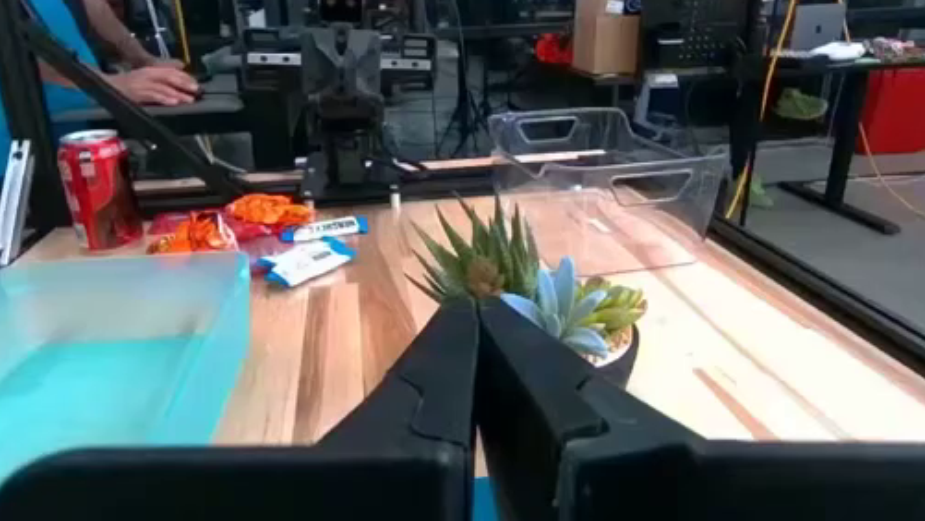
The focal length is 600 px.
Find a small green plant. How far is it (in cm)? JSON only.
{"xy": [488, 266], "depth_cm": 33.6}
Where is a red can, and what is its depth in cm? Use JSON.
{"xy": [93, 154], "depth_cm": 59.5}
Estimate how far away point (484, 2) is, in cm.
371.8
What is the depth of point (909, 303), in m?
2.190
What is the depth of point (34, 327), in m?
0.460
